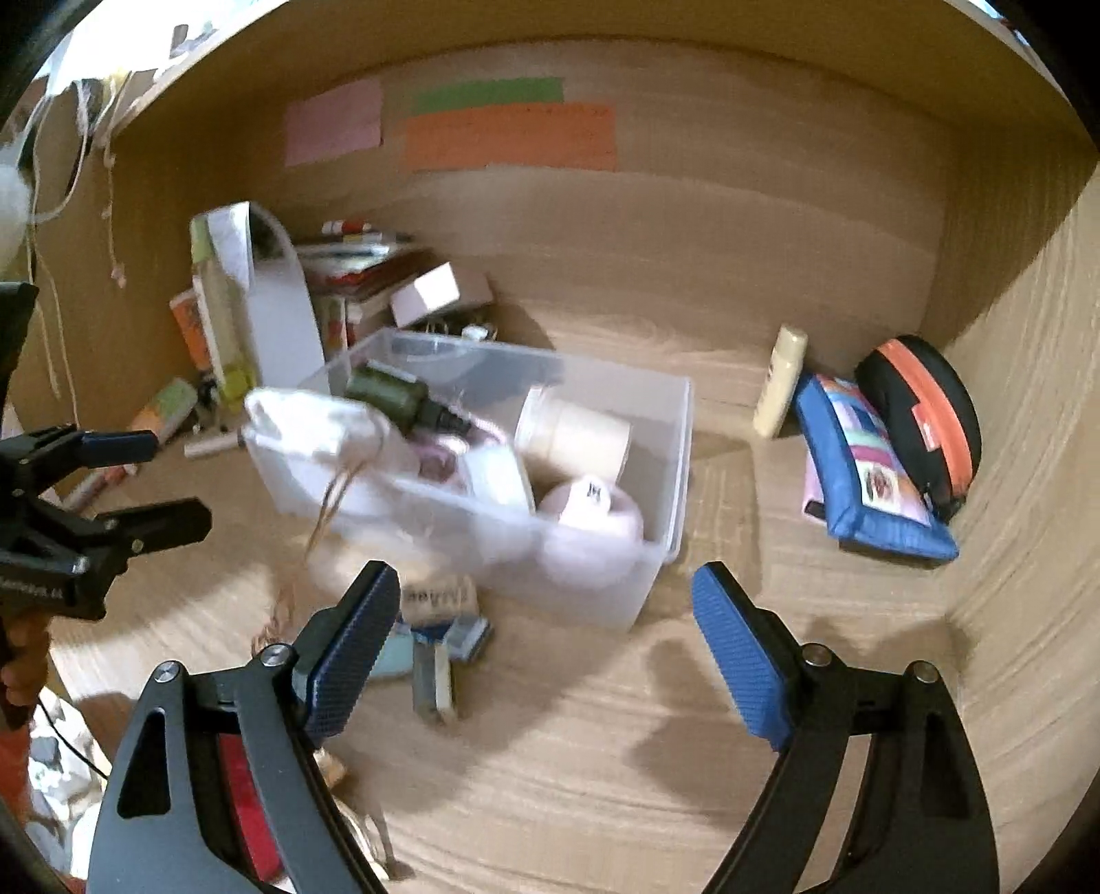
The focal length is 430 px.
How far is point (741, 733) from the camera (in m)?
0.161
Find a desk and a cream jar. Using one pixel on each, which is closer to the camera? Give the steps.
Desk: pixel (688, 757), depth ≈ 15.4 cm
Cream jar: pixel (574, 434), depth ≈ 25.4 cm
Depths: 15.4 < 25.4
Closer to the camera: desk
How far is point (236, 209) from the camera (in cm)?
22.3
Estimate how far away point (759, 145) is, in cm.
24.9
